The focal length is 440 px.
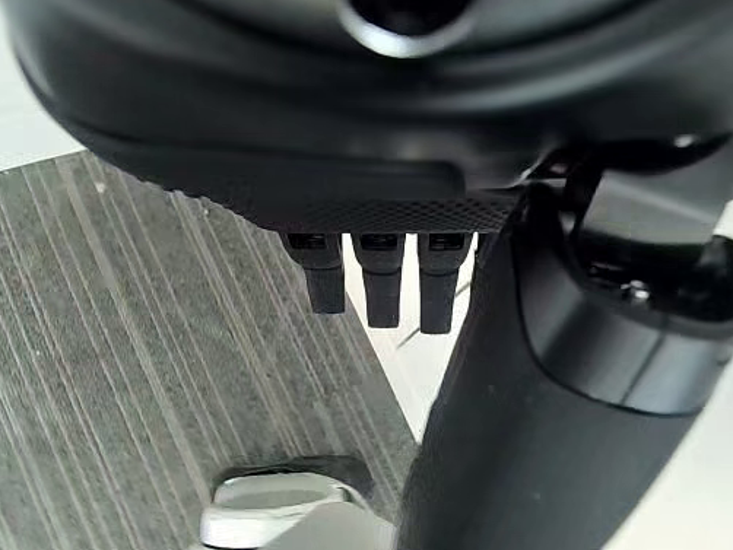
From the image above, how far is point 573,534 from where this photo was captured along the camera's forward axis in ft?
0.222

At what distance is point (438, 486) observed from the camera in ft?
0.267

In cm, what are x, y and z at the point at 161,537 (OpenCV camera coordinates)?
(-23.1, 29.8, 50.6)

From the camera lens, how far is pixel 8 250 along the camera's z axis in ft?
1.857

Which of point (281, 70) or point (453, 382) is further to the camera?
point (453, 382)

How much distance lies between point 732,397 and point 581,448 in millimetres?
124

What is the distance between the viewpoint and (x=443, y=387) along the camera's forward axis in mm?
79

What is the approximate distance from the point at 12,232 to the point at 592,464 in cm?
68.3

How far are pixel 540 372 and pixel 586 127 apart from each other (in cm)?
3.1

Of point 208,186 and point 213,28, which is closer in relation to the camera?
point 213,28

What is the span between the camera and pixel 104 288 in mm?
570

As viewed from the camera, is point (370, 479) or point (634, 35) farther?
point (370, 479)

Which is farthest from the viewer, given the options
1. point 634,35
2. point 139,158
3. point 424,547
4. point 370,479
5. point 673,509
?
point 370,479

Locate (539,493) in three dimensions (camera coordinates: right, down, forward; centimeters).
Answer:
(2.8, 3.5, 6.5)

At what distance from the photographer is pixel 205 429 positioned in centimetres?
54.3

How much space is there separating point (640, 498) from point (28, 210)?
69.1cm

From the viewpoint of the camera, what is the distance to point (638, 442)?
0.057m

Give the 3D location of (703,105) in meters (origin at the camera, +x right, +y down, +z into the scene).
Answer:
(0.037, -0.019, 0.046)

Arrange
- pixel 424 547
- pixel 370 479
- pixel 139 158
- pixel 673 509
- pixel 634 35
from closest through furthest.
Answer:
pixel 634 35, pixel 139 158, pixel 424 547, pixel 673 509, pixel 370 479

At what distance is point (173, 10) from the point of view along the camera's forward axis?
0.048 meters

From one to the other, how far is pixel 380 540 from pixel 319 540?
1.36 inches

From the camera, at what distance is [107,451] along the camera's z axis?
0.523m

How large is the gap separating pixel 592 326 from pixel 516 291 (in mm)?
11
